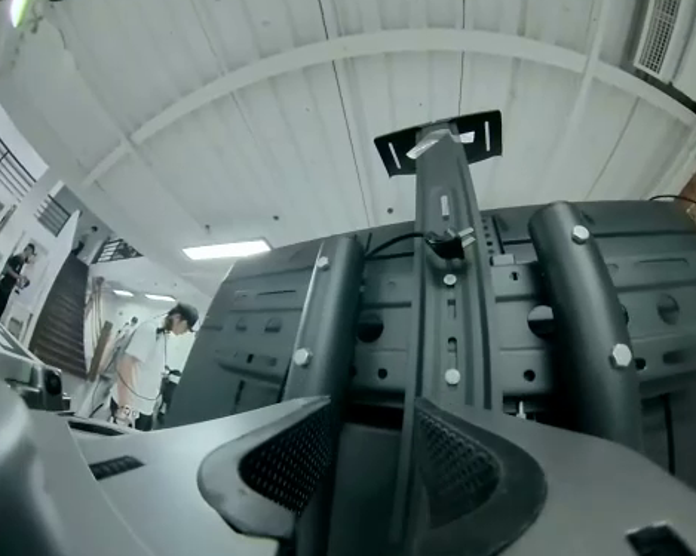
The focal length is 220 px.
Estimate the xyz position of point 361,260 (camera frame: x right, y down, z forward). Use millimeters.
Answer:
(14, -19, 240)

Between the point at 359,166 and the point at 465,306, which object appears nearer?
the point at 465,306

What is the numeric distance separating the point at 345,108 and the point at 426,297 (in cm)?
155.2

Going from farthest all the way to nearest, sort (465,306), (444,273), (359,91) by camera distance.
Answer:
(359,91) > (444,273) > (465,306)

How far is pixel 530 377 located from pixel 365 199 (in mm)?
1939

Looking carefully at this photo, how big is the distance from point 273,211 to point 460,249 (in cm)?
226.6

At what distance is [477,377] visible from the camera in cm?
14.7

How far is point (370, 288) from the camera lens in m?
0.24

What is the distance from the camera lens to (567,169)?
115.9 centimetres

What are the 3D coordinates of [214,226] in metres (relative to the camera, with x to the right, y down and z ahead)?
(-1.600, -0.623, 2.504)

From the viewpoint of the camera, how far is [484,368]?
0.489ft

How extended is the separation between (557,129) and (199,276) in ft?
15.74

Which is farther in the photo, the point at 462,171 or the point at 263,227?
the point at 263,227

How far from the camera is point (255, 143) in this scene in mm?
1569

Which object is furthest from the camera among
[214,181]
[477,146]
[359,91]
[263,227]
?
[263,227]

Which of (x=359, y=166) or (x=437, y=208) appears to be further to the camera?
(x=359, y=166)

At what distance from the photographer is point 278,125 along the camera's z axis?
1.43m

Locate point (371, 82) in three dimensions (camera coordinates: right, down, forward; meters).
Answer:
(0.113, -1.173, 1.105)

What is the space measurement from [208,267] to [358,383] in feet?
12.44

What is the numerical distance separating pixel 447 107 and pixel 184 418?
5.996 ft

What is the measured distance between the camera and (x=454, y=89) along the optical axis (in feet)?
3.37

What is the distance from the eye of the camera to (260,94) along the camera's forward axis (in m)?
1.24

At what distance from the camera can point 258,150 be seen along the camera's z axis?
162.4 cm
